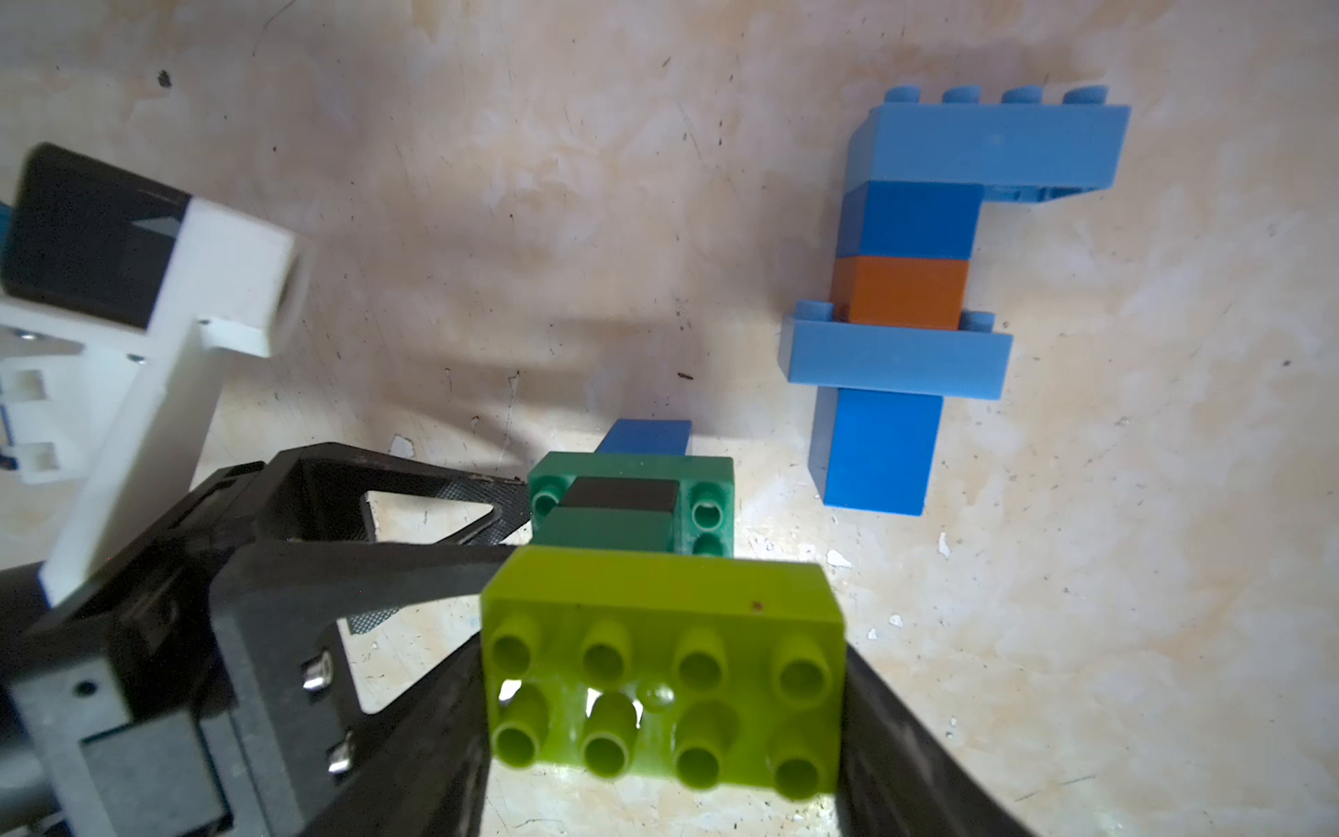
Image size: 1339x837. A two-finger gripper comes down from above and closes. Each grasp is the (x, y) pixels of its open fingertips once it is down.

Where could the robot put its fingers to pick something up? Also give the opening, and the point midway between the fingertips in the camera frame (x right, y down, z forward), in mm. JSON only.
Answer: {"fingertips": [[800, 252], [1015, 326]], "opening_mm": 77, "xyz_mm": [87, -37, 162]}

